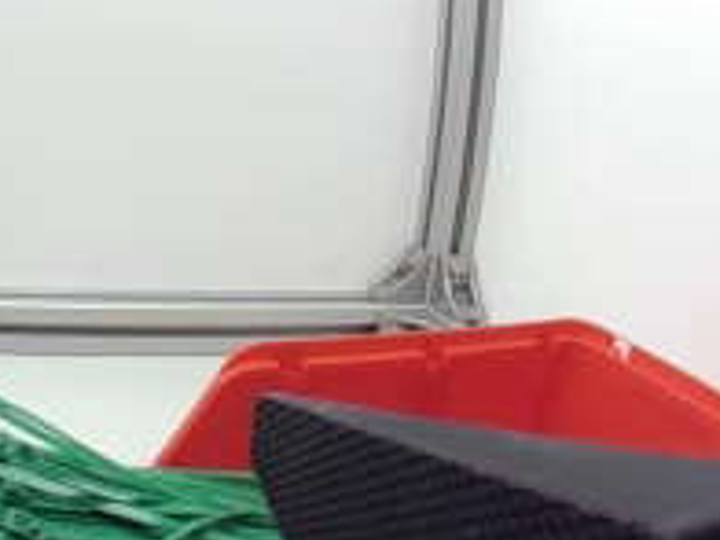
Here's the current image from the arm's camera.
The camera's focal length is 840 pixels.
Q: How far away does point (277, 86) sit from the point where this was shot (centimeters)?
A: The camera is 64.0 cm from point (277, 86).
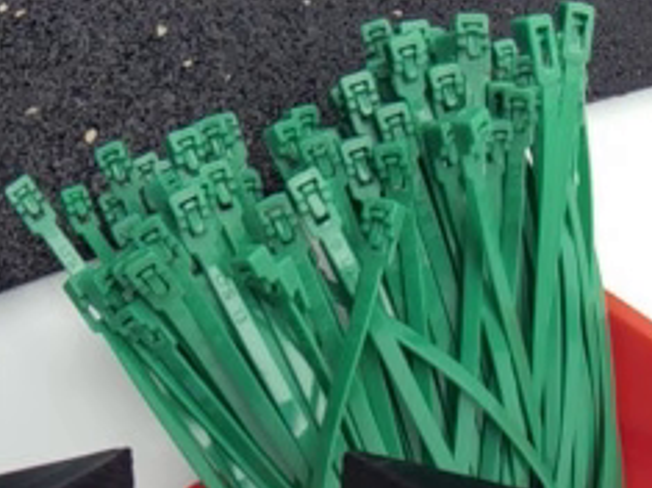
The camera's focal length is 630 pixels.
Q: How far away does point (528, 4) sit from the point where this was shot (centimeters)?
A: The camera is 25.8 cm from point (528, 4).
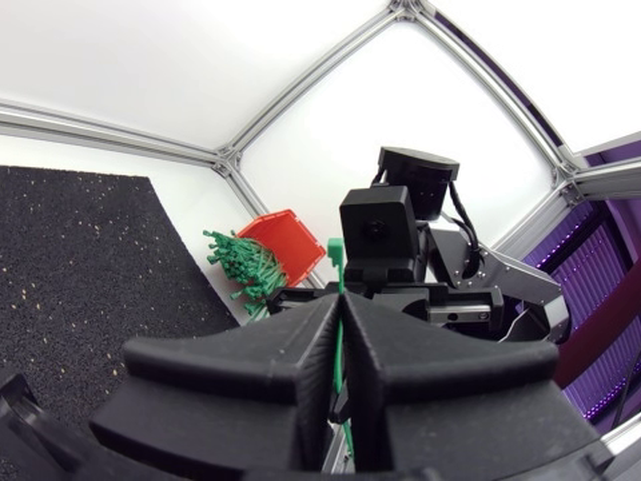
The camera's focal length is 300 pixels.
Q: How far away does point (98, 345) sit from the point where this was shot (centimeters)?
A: The camera is 25.3 cm from point (98, 345).
